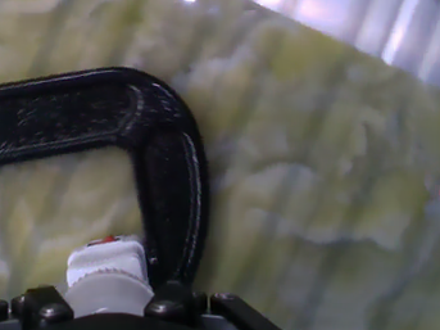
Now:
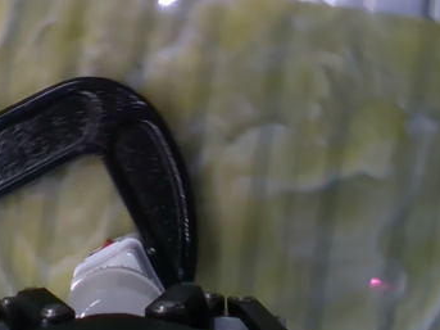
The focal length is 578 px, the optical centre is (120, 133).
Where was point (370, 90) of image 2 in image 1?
[402, 160]
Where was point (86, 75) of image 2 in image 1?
[134, 65]
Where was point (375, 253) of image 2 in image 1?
[361, 317]
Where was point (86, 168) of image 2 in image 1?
[109, 157]
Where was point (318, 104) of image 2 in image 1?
[349, 159]
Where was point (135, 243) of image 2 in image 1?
[138, 248]
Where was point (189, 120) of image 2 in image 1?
[220, 137]
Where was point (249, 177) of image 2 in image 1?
[262, 211]
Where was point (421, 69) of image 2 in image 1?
out of view
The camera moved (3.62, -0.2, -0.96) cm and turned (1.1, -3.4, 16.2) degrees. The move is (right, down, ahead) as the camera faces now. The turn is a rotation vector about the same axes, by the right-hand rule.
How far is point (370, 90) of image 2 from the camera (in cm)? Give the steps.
Same point in image 1: (402, 160)
Lens distortion: small
Corrected for the turn = (402, 160) rotated by (-1.1, 3.4, -16.2) degrees = (443, 85)
Disparity in x = 443 - 370 = 73 px
Pixels from centre = 443 - 120 = 323 px
Depth = (focal length * move right - pixels from centre * move ahead) / disparity = (578 * 3.62 - 323 * (-0.96)) / 73 = (2092.36 - (-310.08)) / 73 = 2402.44 / 73 = 32.9 cm
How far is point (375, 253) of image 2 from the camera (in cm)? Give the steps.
Same point in image 1: (361, 317)
Lens distortion: small
Corrected for the turn = (361, 317) rotated by (-1.1, 3.4, -16.2) degrees = (449, 253)
Disparity in x = 449 - 375 = 74 px
Pixels from centre = 449 - 120 = 329 px
Depth = (focal length * move right - pixels from centre * move ahead) / disparity = (578 * 3.62 - 329 * (-0.96)) / 74 = (2092.36 - (-315.84)) / 74 = 2408.2 / 74 = 32.5 cm
